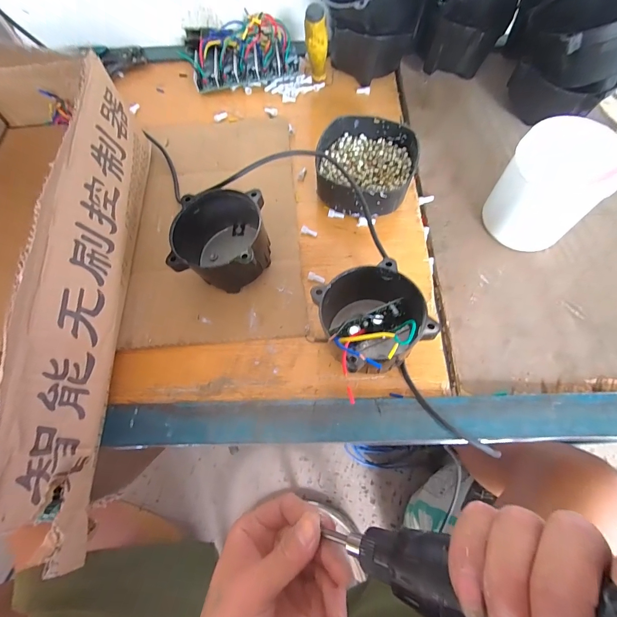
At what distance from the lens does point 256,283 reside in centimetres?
38.5

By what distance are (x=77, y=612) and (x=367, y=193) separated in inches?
23.71

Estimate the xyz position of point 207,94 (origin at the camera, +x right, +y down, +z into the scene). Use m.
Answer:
(-0.162, -0.342, 0.540)

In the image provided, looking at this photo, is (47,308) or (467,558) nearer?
(467,558)

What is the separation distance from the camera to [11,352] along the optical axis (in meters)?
0.235

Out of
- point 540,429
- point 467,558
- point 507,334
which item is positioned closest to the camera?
point 467,558

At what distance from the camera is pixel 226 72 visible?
1.728 feet

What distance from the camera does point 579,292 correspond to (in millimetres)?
377

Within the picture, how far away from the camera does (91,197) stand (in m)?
0.324

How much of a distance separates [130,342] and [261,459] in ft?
2.546

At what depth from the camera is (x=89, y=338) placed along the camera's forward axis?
294mm

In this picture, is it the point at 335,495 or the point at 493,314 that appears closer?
the point at 493,314

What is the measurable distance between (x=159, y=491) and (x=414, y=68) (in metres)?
1.197

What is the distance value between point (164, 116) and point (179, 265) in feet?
1.085

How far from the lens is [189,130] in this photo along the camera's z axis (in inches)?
19.86

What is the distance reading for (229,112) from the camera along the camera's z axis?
0.516 m

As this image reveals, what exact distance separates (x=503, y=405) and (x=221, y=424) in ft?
0.906

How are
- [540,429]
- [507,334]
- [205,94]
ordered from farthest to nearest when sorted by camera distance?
[205,94] → [507,334] → [540,429]

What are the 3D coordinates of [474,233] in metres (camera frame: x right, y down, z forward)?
(0.204, -0.092, 0.415)

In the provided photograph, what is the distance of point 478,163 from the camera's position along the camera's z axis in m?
0.455

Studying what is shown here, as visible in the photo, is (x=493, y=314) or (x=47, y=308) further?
(x=493, y=314)

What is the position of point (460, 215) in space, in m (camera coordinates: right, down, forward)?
(0.192, -0.117, 0.425)

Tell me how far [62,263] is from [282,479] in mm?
911
